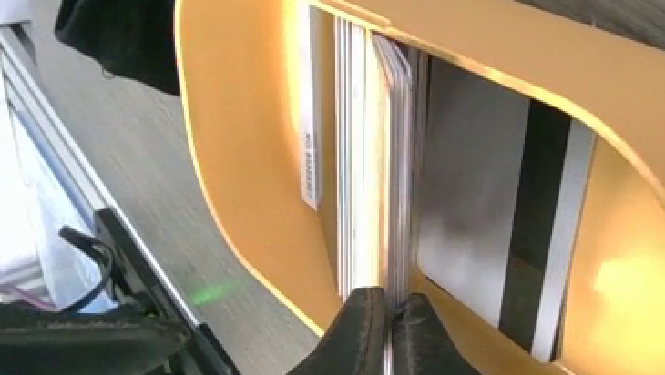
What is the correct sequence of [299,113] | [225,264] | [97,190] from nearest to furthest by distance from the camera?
[299,113] < [225,264] < [97,190]

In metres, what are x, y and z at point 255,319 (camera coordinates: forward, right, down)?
(0.392, -0.037, 0.065)

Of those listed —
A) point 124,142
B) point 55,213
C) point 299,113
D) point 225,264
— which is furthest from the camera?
point 55,213

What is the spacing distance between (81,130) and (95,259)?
89 millimetres

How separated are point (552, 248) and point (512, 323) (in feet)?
0.095

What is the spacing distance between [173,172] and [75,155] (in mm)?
190

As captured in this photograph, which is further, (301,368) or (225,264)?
(225,264)

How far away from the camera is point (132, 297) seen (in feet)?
1.709

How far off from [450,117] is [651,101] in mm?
86

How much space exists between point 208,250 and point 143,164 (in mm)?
79

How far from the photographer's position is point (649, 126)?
0.384ft

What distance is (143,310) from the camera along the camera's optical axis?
1.651 ft

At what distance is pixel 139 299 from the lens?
50.8 centimetres

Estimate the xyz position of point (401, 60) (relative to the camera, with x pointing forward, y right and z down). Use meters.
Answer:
(0.146, 0.013, -0.023)

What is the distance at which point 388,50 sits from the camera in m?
0.149

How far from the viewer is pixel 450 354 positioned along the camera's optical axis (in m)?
0.105

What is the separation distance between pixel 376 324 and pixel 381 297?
16 mm

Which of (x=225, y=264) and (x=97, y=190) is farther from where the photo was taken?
(x=97, y=190)

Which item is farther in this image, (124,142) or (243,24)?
(124,142)

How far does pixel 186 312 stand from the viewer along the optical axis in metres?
0.486

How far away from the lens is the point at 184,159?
402 mm

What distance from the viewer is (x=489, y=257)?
0.209 m

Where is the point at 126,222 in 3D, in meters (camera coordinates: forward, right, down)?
(0.530, -0.133, 0.024)
